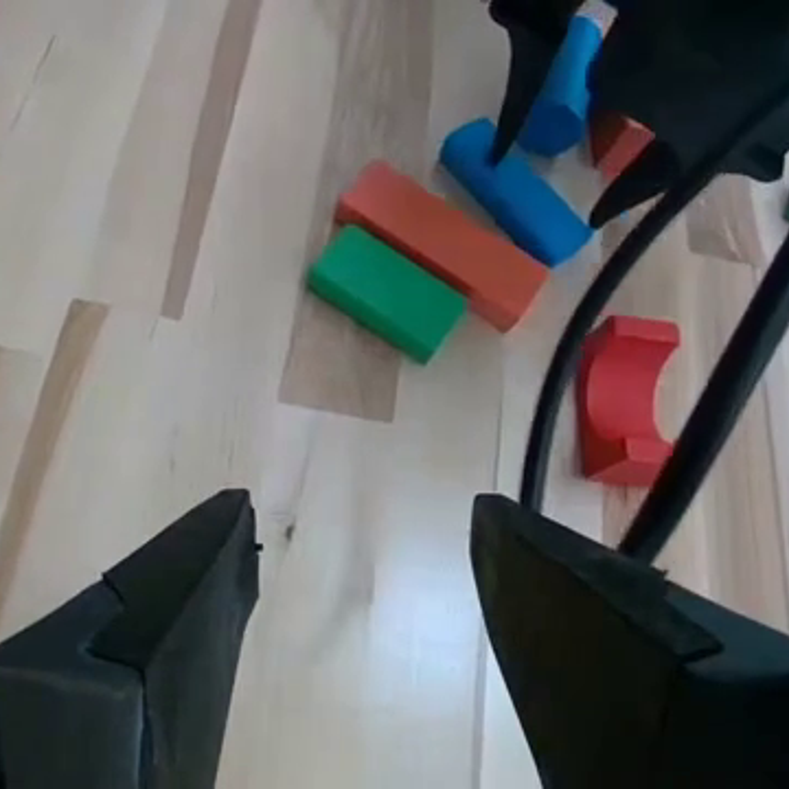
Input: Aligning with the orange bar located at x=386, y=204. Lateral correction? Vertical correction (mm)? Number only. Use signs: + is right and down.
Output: 26, -26
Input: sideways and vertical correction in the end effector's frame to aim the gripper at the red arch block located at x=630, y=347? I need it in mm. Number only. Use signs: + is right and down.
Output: 119, 24
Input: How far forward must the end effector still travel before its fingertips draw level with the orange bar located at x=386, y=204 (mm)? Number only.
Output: 211
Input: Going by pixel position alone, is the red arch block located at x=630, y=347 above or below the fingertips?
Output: above
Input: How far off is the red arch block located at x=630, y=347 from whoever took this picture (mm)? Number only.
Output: 277
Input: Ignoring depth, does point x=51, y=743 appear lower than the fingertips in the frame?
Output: yes
